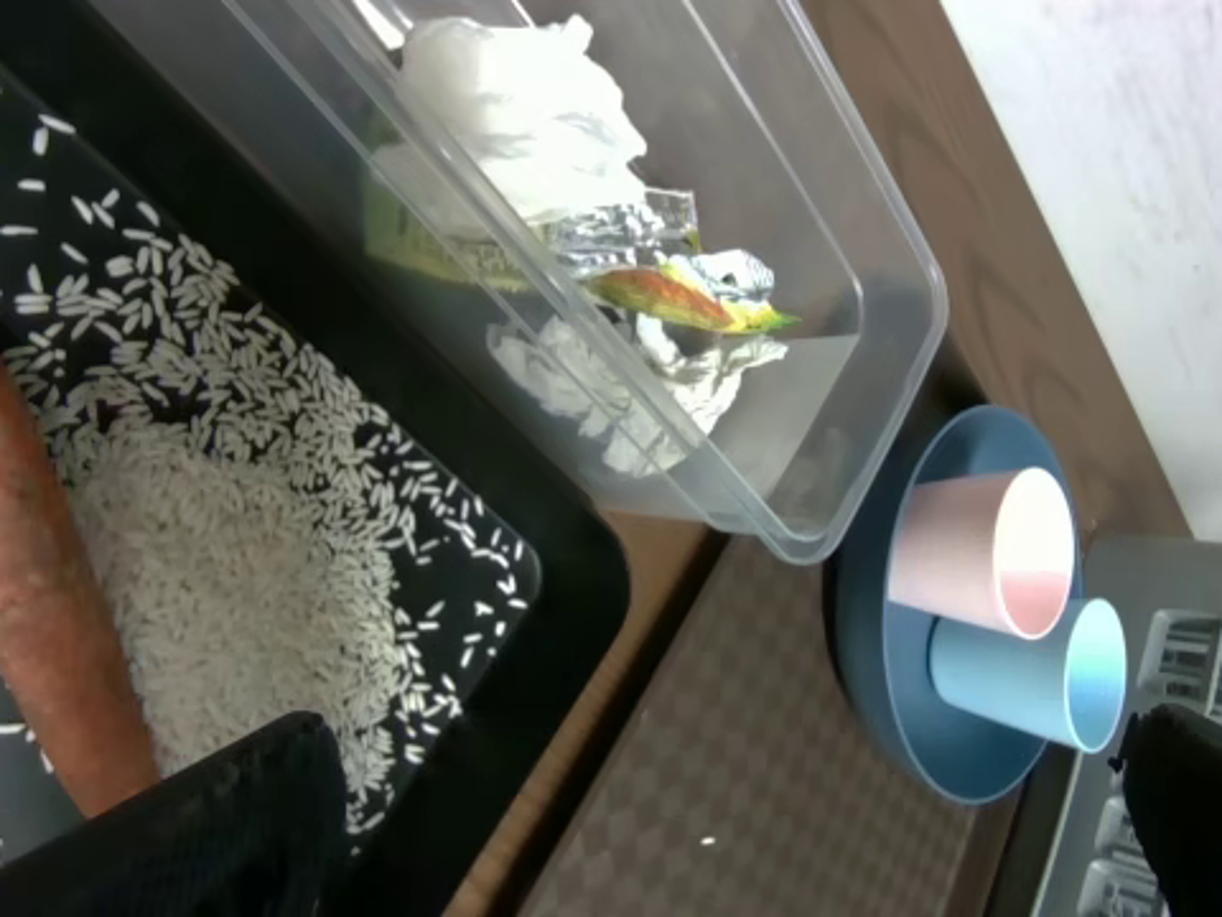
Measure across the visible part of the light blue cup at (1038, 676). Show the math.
Actual span ≈ 10.1 cm
Edge pixels: (933, 676), (1123, 676)
Span in pixels = 1123 − 933 = 190 px
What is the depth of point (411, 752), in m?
0.263
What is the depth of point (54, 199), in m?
0.203
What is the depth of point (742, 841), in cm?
36.4
